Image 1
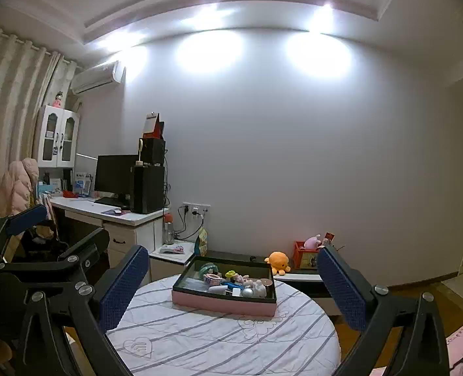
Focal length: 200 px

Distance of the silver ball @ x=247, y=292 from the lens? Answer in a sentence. In camera coordinates, the silver ball @ x=247, y=292 has a depth of 0.48 m.
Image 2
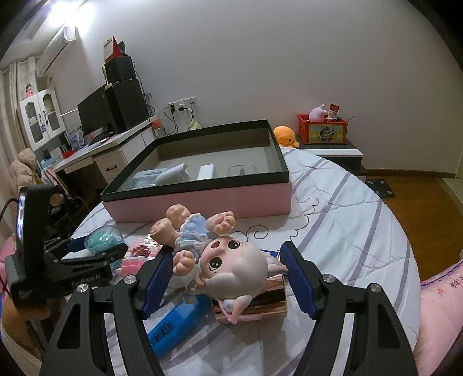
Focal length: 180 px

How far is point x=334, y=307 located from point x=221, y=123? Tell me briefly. The distance from point x=334, y=307 to point x=221, y=123 is 1.38 m.
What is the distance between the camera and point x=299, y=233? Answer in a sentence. Seen from the camera, point x=299, y=233 lies at a depth of 0.18 m.
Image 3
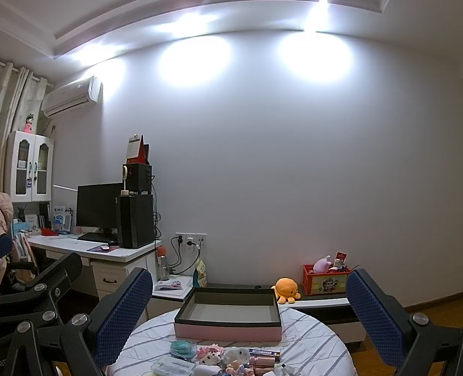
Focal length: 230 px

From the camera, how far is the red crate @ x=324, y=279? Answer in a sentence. The red crate @ x=324, y=279 appears at a camera distance of 1.38 m.
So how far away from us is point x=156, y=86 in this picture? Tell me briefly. Looking through the camera, point x=156, y=86 is about 1.86 m away.
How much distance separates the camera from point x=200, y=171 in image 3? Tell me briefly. Point x=200, y=171 in image 3 sits 1.75 m from the camera.
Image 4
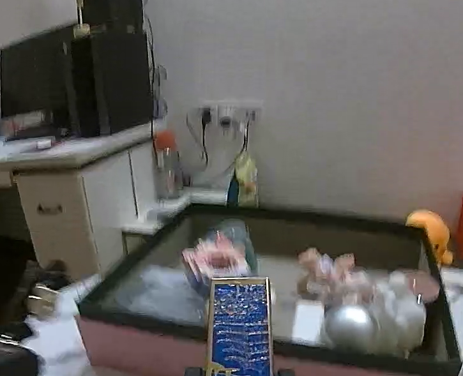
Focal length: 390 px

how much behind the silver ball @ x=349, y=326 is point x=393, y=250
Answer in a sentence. Compared with the silver ball @ x=349, y=326, point x=393, y=250 is farther from the lens by 0.18 m.
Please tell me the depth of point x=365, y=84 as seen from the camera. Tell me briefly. Point x=365, y=84 is at a depth of 1.24 m.
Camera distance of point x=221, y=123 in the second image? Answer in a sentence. Relative to the camera, point x=221, y=123 in the second image sits at a depth of 1.28 m.
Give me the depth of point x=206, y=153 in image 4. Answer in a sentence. The estimated depth of point x=206, y=153 in image 4 from the camera is 1.51 m.
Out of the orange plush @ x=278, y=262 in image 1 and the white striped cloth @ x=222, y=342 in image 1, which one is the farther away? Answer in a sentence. Comparing the orange plush @ x=278, y=262 in image 1 with the white striped cloth @ x=222, y=342 in image 1, the object at greater depth is the orange plush.
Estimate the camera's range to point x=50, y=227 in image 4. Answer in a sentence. Seen from the camera, point x=50, y=227 in image 4 lies at a depth of 1.18 m.
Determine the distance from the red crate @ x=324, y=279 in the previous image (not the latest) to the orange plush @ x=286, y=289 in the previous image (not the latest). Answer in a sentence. The red crate @ x=324, y=279 in the previous image (not the latest) and the orange plush @ x=286, y=289 in the previous image (not the latest) are 0.29 m apart.
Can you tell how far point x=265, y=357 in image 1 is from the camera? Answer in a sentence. The distance between the lens and point x=265, y=357 in image 1 is 0.30 m.
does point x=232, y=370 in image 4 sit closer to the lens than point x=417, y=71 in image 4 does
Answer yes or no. yes
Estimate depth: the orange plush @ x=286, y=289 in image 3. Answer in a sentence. The range from the camera to the orange plush @ x=286, y=289 in image 3 is 1.33 m.
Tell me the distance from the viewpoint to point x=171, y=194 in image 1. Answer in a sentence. From where the picture was taken, point x=171, y=194 in image 1 is about 1.73 m away.
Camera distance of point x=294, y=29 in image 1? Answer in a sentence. Relative to the camera, point x=294, y=29 in image 1 sits at a depth of 1.48 m.
